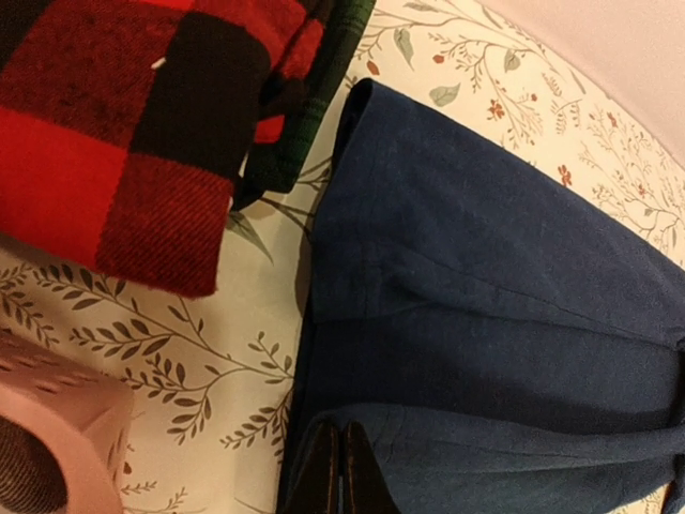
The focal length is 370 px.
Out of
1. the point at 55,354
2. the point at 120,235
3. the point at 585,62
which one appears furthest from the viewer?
the point at 585,62

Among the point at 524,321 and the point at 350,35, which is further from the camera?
the point at 524,321

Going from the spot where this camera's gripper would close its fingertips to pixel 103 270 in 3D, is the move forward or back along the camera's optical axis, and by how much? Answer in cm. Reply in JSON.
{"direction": "back", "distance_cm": 3.2}

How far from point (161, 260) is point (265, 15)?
73 mm

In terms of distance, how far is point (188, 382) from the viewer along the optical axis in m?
0.123

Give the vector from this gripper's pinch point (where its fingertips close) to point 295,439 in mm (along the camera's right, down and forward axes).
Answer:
(-17, 22, 37)

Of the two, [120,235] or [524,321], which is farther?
[524,321]

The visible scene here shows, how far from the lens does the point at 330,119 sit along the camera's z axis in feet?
0.541

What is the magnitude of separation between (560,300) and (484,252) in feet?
0.209

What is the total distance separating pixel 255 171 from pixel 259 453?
0.105 m

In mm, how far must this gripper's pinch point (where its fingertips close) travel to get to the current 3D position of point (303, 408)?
44

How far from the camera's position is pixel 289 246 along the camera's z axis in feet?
0.480

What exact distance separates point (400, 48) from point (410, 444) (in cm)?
21.0

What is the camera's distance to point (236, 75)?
0.074m

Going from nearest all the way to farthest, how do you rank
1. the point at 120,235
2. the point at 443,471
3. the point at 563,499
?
the point at 120,235
the point at 443,471
the point at 563,499

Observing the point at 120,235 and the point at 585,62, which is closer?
the point at 120,235

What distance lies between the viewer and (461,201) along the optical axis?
17.0 centimetres

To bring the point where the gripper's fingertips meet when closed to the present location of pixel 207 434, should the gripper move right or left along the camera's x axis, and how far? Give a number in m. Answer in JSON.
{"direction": "left", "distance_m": 0.050}

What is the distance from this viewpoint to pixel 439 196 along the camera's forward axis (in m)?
0.167

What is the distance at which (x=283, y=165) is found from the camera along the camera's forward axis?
0.130m

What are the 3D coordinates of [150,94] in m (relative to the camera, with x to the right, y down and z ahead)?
(-0.039, -0.033, 0.064)

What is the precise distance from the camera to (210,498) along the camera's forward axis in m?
0.115

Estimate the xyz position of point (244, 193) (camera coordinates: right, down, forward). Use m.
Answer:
(-0.032, -0.020, 0.120)

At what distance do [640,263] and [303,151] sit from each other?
0.902 feet

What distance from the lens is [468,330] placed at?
162 millimetres

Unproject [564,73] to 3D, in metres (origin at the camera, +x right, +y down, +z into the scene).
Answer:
(0.202, -0.160, 0.258)

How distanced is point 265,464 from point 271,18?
0.510 ft
